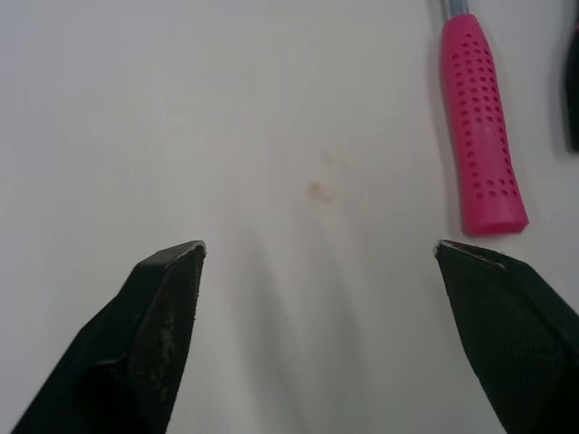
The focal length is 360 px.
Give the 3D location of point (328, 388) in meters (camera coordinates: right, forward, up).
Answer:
(0.014, 0.130, -0.063)

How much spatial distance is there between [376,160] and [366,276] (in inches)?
1.94

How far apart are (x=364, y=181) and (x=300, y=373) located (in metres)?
0.081

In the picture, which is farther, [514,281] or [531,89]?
[531,89]

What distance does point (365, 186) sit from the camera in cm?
15.0

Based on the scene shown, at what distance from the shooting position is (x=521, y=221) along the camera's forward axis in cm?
13.2

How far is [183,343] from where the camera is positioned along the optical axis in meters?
0.078

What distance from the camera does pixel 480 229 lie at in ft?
0.450

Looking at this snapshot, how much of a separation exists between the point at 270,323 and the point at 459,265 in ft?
0.255

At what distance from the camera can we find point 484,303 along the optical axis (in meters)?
0.077

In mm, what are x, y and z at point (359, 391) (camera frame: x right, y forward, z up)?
(25, 128, -63)

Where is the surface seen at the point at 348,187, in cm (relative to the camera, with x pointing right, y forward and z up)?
(2.5, 15.0, 1.2)

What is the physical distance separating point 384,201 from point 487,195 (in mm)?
39

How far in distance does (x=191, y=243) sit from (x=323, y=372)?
0.248 ft

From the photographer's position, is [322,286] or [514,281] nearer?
[514,281]

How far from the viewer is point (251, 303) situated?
0.142 m

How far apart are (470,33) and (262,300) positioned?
0.479 ft

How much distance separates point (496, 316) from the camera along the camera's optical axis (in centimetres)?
7.2

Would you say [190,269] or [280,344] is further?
[280,344]

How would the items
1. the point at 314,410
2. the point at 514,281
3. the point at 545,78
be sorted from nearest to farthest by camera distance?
the point at 514,281
the point at 314,410
the point at 545,78

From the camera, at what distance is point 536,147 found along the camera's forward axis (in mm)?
147

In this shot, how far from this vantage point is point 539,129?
149 millimetres

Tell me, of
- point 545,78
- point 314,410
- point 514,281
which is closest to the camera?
point 514,281
